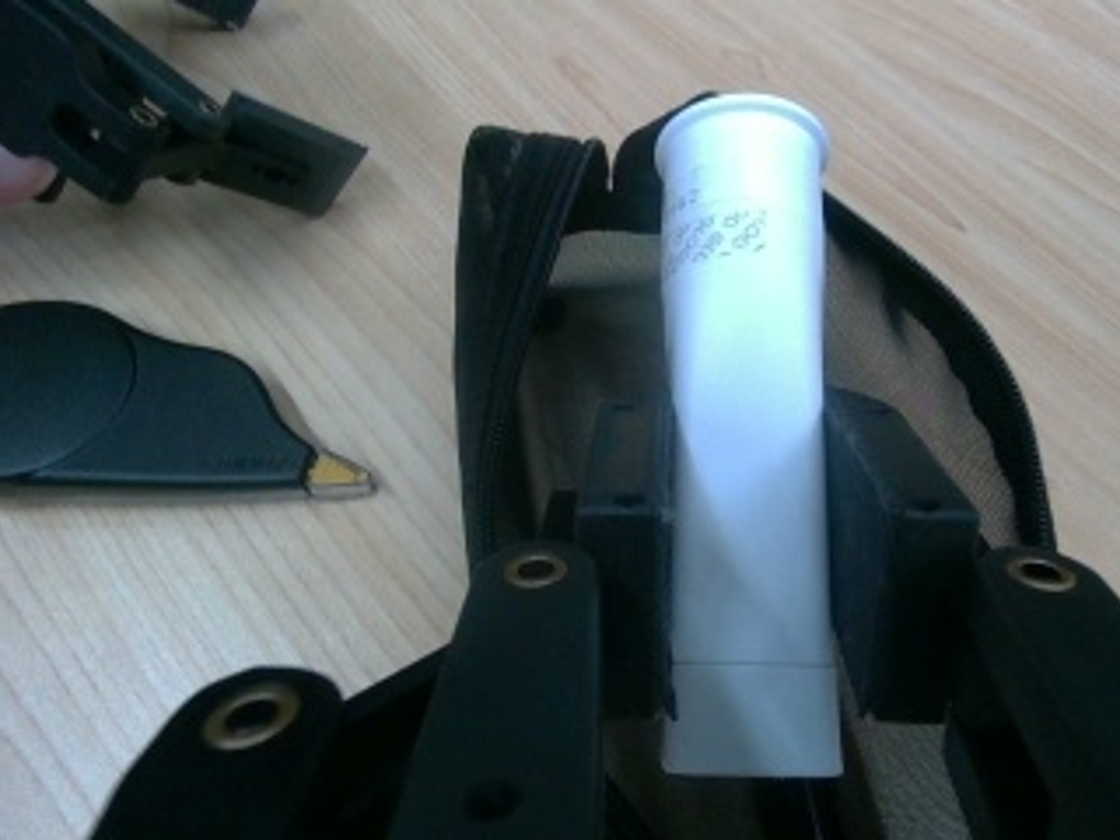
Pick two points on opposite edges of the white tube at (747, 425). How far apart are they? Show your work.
True span ≈ 9.7 cm
Edge pixels: (744, 95), (752, 774)
Span in pixels = √((752 − 744)² + (774 − 95)²) = 679 px
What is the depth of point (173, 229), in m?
0.21
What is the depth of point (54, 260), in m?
0.20
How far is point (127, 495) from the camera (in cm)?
16.9
